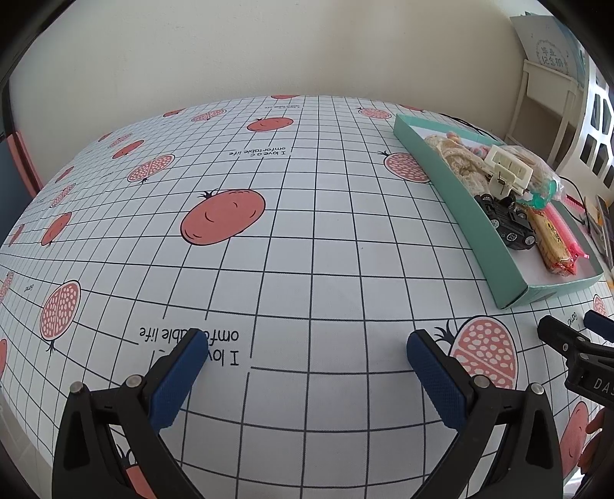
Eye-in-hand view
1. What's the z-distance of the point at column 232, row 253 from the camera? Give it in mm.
About 151 mm
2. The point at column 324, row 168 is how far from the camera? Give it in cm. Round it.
About 22 cm
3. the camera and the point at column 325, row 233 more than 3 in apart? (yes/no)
Yes
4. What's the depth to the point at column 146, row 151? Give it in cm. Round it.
About 29 cm
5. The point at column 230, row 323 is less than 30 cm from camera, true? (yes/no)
Yes
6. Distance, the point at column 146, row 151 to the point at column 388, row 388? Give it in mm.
About 429 mm
